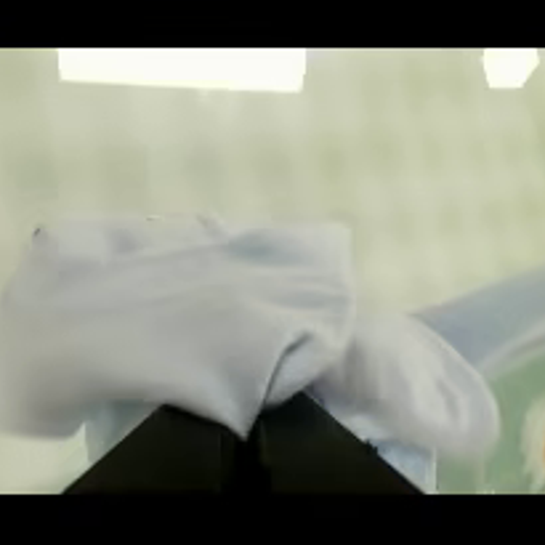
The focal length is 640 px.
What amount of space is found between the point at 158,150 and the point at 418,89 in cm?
30.9

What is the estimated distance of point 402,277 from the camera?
0.63 meters

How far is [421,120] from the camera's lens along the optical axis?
2.213 feet

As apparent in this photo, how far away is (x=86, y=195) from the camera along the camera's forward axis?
485 mm

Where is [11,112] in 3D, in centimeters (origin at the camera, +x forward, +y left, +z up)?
(46.1, 19.0, 11.7)

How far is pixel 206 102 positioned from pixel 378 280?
0.747 ft

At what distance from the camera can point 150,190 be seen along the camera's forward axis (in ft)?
1.69

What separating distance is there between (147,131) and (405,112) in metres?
0.28

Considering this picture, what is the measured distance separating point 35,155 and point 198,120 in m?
0.14

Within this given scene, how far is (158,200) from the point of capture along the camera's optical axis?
0.52 meters

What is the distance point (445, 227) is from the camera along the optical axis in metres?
0.67

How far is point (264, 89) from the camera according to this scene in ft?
1.93

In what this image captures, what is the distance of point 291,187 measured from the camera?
0.58 m

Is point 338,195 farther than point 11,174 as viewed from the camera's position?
Yes

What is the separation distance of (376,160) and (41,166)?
32.3 centimetres

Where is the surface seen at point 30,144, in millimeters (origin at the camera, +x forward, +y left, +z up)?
(467, 178, 94)

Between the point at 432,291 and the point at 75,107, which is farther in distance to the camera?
the point at 432,291

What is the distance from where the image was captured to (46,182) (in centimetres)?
47.0

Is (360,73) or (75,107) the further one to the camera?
(360,73)

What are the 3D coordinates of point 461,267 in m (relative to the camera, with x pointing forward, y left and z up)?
(0.673, -0.197, 0.005)

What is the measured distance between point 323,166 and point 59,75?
9.75 inches
